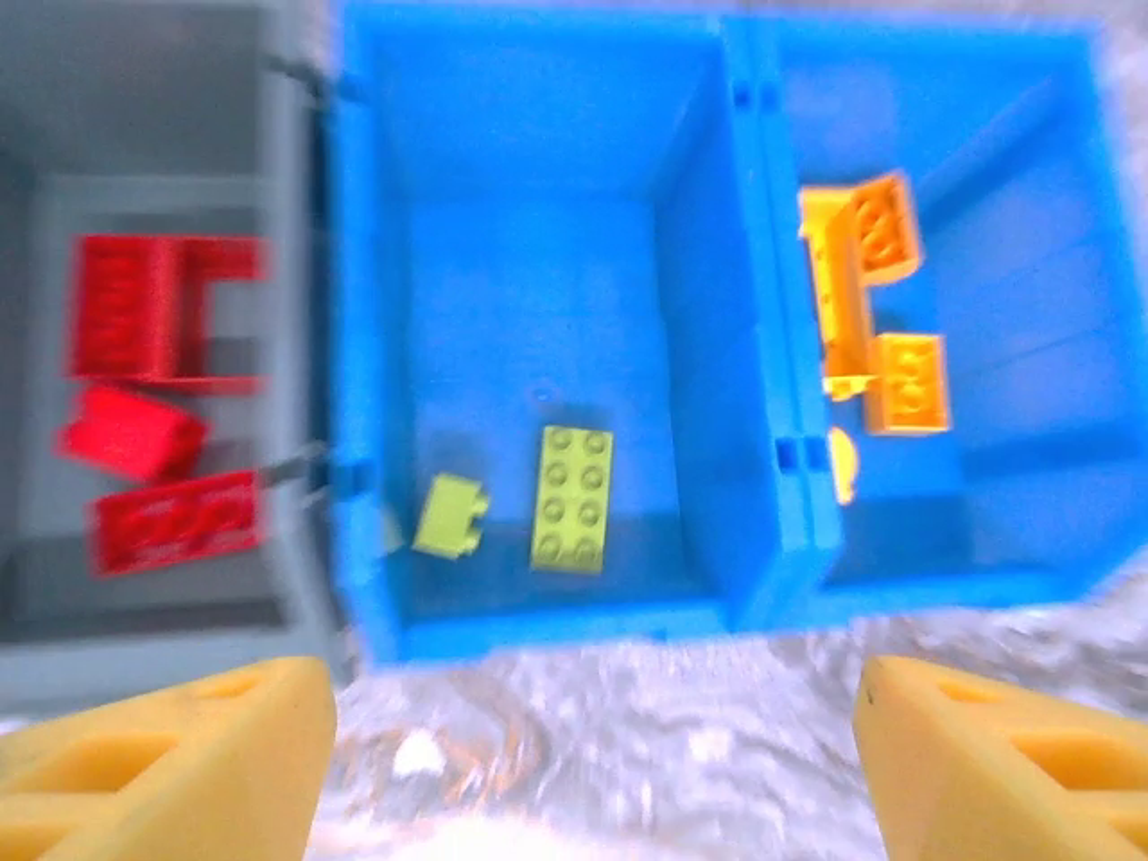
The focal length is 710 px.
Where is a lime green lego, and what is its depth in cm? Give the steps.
Pixel: (571, 503)
Edge pixels: (565, 569), (580, 428)
Size in pixels = sqrt((580 - 565)^2 + (569 - 428)^2) = 142 px
Actual size: about 6.3 cm
Depth = focal length * actual size / size in pixels = 710 * 6.3 / 142 = 31.5 cm
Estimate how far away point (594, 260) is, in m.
0.357
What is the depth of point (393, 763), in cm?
30.7
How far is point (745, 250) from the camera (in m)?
0.252
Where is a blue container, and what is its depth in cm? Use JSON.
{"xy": [567, 250], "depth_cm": 35.6}
